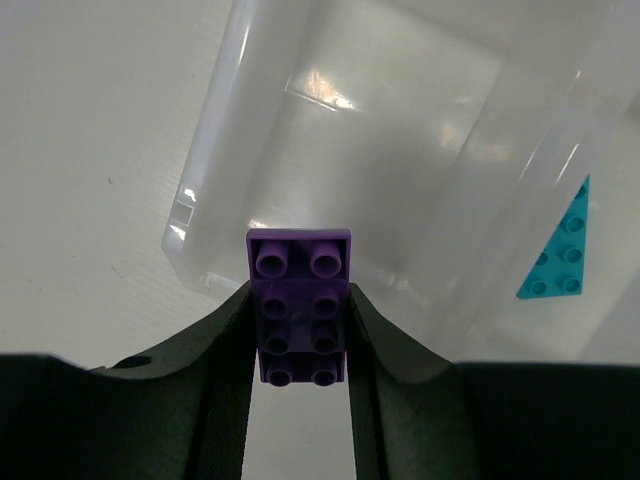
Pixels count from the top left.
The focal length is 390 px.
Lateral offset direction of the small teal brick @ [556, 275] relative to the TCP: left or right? Right
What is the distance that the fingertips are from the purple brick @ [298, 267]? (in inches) 1 inch
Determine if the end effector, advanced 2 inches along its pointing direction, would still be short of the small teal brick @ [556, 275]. No
